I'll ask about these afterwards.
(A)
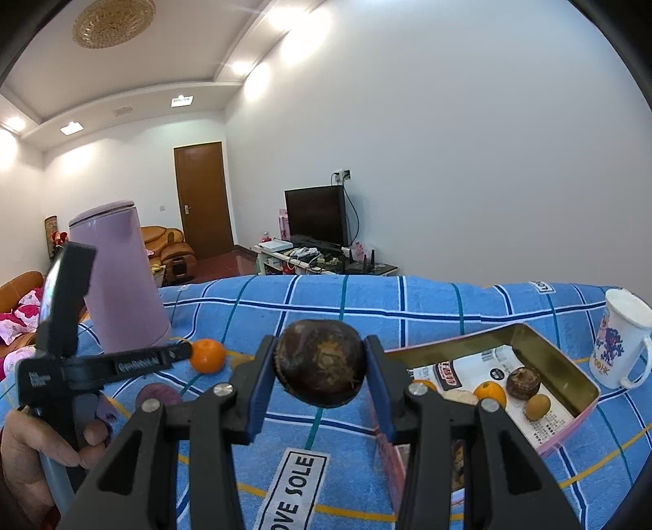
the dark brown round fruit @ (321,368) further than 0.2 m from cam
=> no
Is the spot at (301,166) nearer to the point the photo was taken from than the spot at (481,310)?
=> no
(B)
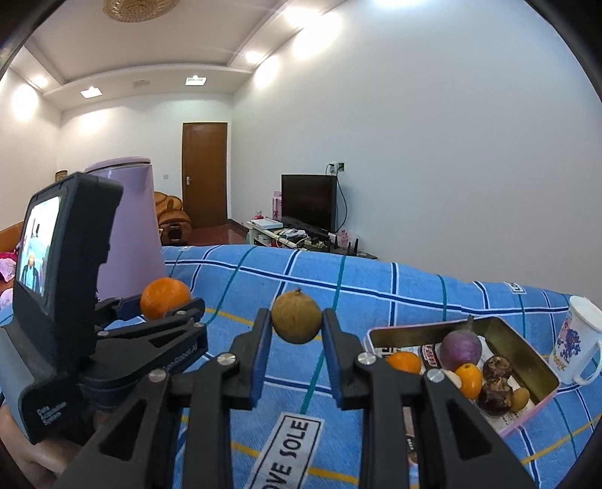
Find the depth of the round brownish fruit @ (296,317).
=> It's about 0.11 m away.
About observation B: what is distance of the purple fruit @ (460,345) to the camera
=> Approximately 0.18 m.
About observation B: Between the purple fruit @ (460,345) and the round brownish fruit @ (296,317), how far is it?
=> Looks like 0.19 m.
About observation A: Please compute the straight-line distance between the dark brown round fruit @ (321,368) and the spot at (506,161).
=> Best guess: 1.24 m.
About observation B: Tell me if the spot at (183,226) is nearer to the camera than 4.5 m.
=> yes
